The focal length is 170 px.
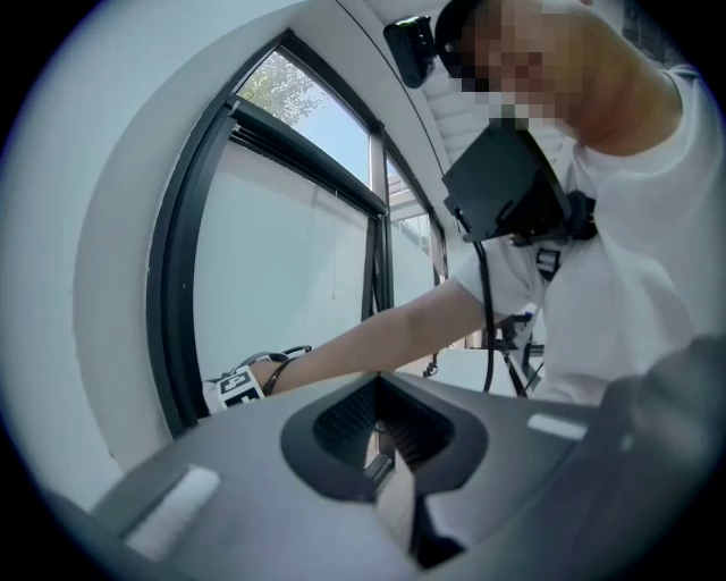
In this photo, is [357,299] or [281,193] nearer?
[281,193]

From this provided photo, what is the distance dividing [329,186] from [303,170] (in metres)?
0.12

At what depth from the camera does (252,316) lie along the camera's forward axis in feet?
1.40

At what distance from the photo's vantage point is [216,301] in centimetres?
35.2

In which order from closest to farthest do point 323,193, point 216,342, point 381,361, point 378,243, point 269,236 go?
point 381,361 < point 216,342 < point 269,236 < point 323,193 < point 378,243

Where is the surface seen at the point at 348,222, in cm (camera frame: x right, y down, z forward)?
(-8.3, -29.1, 74.3)

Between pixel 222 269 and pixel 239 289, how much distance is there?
7.1 cm

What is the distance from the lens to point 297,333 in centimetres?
53.6

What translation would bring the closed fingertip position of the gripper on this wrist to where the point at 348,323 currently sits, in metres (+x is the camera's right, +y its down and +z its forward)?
(-0.087, 0.106, 0.615)

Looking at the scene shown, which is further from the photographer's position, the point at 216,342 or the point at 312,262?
the point at 312,262

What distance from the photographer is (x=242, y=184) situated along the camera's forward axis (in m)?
0.38

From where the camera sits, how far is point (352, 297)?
29.48 inches

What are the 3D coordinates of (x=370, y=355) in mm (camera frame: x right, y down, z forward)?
(5, 99, 235)

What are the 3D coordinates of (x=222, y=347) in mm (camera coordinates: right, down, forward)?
(-382, 161, 359)

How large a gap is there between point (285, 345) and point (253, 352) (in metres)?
0.10

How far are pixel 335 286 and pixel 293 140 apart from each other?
54.4cm

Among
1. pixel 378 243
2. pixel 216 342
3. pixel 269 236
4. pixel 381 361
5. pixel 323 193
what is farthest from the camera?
pixel 378 243

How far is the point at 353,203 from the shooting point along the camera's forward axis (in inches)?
28.56

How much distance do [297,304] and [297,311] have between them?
0.89 inches

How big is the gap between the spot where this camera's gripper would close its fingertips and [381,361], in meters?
0.14

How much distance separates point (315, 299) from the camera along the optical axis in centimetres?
59.9

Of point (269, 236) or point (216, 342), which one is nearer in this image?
point (216, 342)

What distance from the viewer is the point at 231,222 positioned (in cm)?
37.5

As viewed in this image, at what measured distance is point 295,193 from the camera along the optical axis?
532mm

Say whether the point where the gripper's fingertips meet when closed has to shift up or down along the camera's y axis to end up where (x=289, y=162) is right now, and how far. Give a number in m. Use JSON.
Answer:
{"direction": "up", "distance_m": 0.475}

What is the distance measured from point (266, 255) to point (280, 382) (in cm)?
37.1
